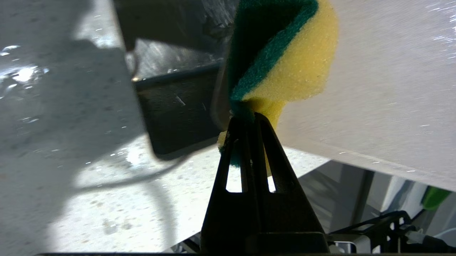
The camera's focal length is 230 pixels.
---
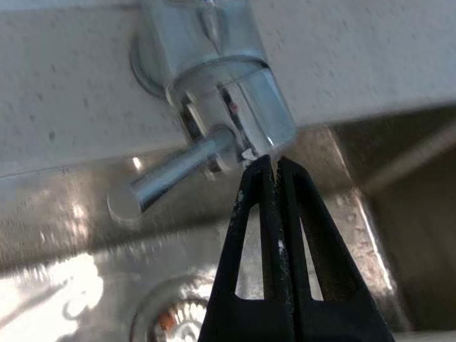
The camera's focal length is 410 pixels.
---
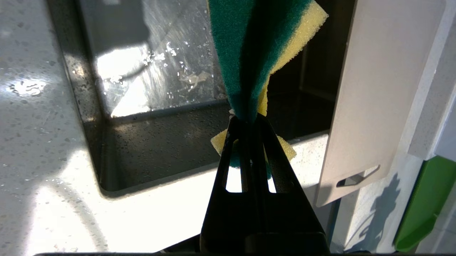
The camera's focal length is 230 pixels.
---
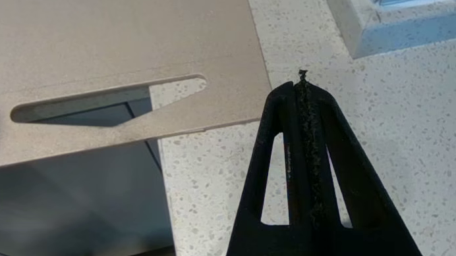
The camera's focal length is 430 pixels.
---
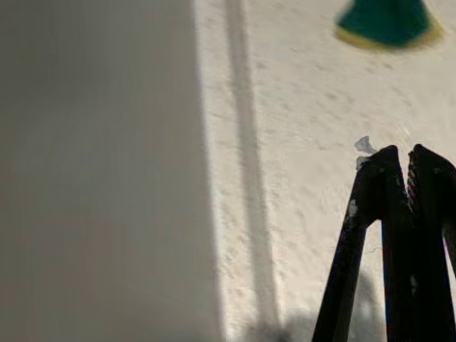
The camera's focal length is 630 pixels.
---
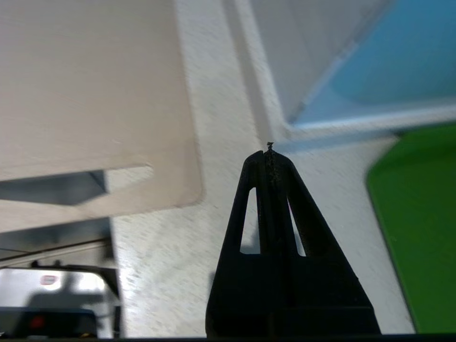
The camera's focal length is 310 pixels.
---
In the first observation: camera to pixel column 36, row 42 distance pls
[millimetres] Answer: ~123 mm
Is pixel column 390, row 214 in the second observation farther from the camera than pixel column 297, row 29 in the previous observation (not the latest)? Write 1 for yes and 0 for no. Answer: 1
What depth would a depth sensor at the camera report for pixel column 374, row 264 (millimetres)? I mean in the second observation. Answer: ~457 mm
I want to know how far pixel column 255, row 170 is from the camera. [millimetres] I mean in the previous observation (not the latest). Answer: ~296 mm
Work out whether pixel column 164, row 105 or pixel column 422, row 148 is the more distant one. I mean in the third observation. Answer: pixel column 422, row 148
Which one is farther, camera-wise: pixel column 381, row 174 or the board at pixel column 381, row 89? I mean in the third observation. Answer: pixel column 381, row 174
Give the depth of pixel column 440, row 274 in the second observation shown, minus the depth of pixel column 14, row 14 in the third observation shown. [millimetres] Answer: 228 mm
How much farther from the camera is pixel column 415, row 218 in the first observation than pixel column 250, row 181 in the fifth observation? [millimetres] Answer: 512 mm
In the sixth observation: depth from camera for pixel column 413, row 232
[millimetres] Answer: ~361 mm
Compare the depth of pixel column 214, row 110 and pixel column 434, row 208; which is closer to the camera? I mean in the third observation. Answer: pixel column 214, row 110
